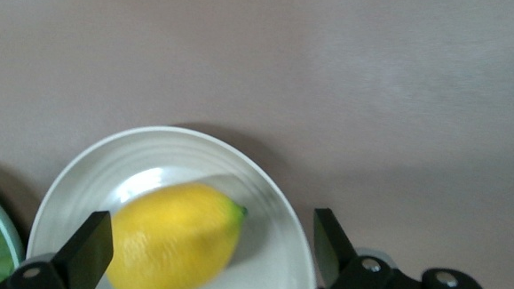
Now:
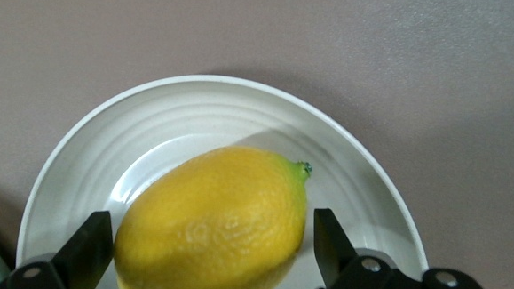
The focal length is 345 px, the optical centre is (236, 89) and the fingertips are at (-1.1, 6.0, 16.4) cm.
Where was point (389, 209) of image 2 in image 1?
[298, 248]
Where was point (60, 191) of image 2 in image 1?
[70, 189]
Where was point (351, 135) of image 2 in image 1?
[281, 192]
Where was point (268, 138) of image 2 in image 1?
[228, 179]
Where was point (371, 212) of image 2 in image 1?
[287, 248]
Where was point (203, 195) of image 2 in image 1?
[168, 216]
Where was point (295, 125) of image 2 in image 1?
[247, 175]
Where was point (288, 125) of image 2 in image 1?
[243, 174]
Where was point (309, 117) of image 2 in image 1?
[255, 172]
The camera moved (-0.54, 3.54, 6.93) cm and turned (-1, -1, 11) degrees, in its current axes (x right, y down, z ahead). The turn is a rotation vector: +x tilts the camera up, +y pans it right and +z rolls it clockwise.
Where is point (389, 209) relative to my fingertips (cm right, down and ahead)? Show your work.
In image 1: (298, 248)
Lens distortion: small
Without the rotation = (298, 248) rotated by (1, 1, -11) degrees = (332, 226)
Disparity in x = 332 − 389 = -57 px
Pixels from centre = 332 − 236 = 96 px
Depth = (focal length × move right − pixels from centre × move ahead) / disparity = (345 × (-0.54) − 96 × 6.93) / (-57) = (-186.3 − 665.28) / (-57) = -851.58 / (-57) = 14.9 cm
Right of the camera = (x − centre x) × depth / focal length = (389 − 236) × 14.9 / 345 = 6.6 cm
Down from the camera = (y − centre y) × depth / focal length = (209 − 89) × 14.9 / 345 = 5.2 cm
From the fingertips = (right, down, depth) − fingertips = (6.6, 5.2, 14.9) − (-1.1, 6.0, 16.4) = (7.7, -0.8, -1.5) cm
Between the fingers? no
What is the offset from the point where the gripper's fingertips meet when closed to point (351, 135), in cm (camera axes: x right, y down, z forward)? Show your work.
In image 1: (281, 192)
Lens distortion: small
Without the rotation = (281, 192) rotated by (1, 1, -11) degrees = (305, 175)
Disparity in x = 305 − 351 = -46 px
Pixels from centre = 305 − 236 = 69 px
Depth = (focal length × move right − pixels from centre × move ahead) / disparity = (345 × (-0.54) − 69 × 6.93) / (-46) = (-186.3 − 478.17) / (-46) = -664.47 / (-46) = 14.4 cm
Right of the camera = (x − centre x) × depth / focal length = (351 − 236) × 14.4 / 345 = 4.8 cm
Down from the camera = (y − centre y) × depth / focal length = (135 − 89) × 14.4 / 345 = 1.9 cm
From the fingertips = (right, down, depth) − fingertips = (4.8, 1.9, 14.4) − (-1.1, 6.0, 16.4) = (5.9, -4.1, -2.0) cm
Between the fingers? no
